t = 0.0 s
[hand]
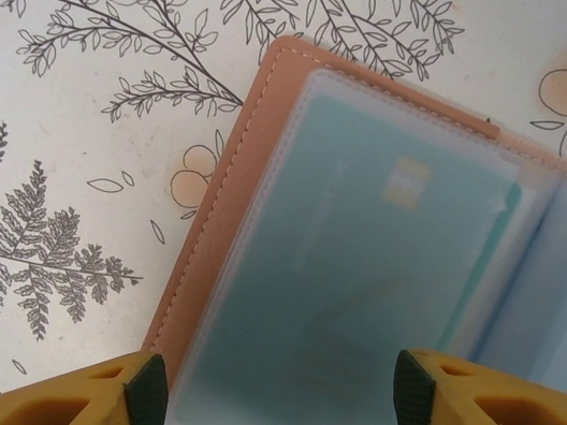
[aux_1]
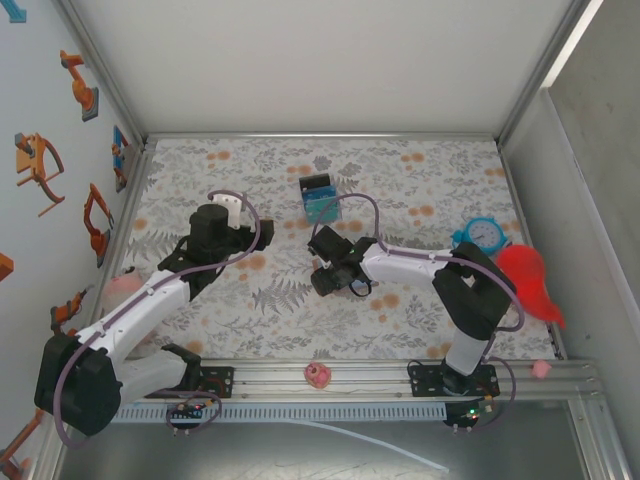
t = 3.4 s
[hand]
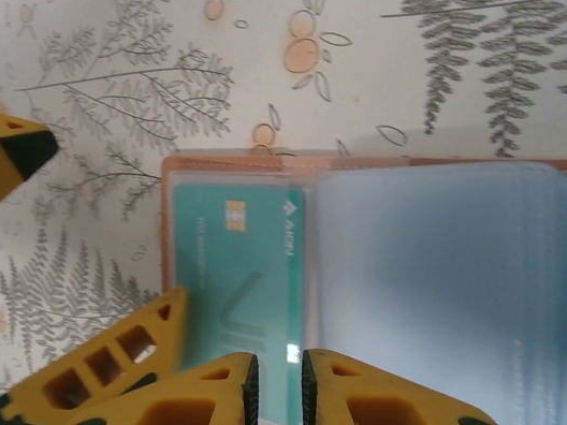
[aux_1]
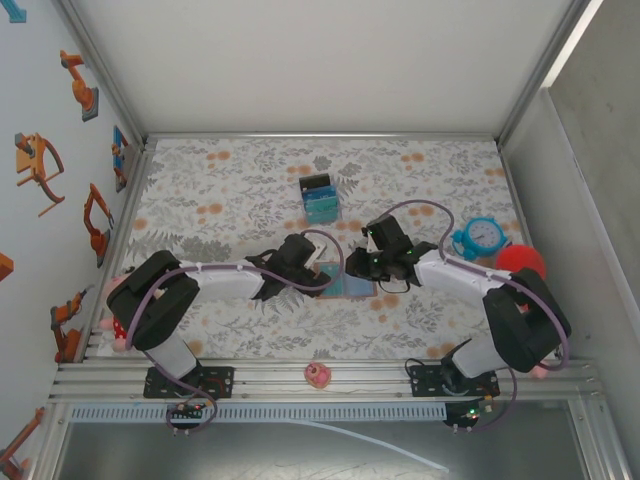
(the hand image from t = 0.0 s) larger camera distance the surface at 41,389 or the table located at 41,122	The table located at 41,122.
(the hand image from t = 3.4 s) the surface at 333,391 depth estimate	7 cm.
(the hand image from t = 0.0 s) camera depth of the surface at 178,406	11 cm.
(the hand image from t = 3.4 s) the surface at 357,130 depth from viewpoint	13 cm.
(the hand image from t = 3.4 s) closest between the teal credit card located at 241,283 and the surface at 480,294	The surface at 480,294.
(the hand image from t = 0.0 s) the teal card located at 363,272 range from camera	10 cm.
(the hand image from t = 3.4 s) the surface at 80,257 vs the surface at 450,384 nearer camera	The surface at 450,384.
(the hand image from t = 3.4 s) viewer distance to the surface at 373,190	12 cm.
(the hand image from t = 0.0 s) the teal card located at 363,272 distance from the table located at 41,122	9 cm.
